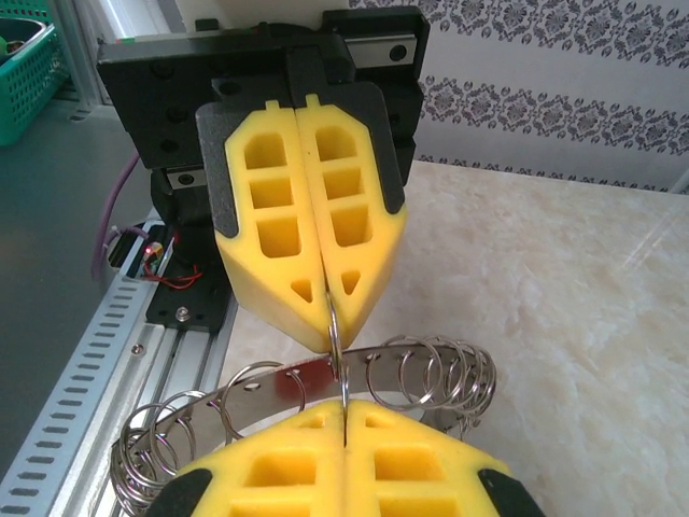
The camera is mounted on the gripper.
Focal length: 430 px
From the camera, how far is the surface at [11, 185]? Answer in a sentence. The depth is 49.7 cm.
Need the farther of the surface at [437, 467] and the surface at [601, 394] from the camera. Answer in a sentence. I'd go with the surface at [601, 394].
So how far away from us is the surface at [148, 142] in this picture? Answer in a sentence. The depth is 13.6 cm.
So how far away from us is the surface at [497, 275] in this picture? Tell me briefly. Somewhere near 50.3 cm.
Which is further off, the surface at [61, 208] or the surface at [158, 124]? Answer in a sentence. The farther one is the surface at [61, 208].
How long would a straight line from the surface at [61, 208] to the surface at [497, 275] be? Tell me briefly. Around 51.4 cm, point to point.
